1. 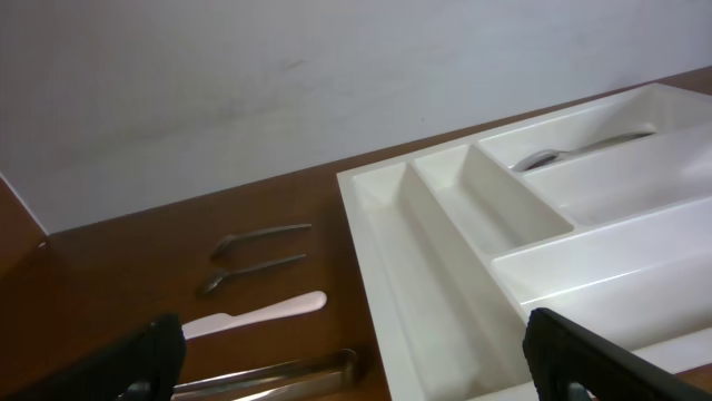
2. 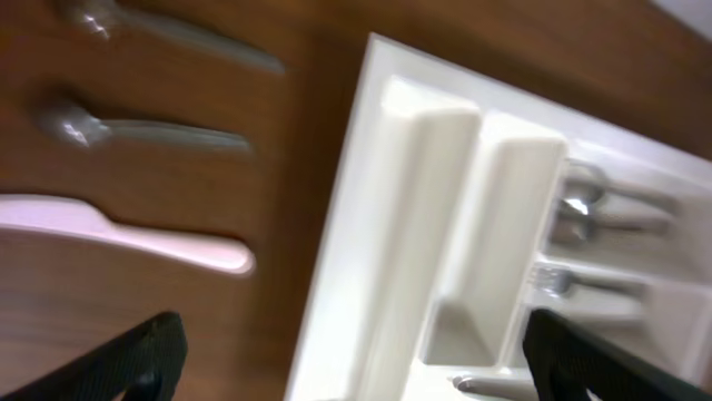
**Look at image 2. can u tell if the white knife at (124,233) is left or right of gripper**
left

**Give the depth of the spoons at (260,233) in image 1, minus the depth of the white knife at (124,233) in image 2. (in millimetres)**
227 millimetres

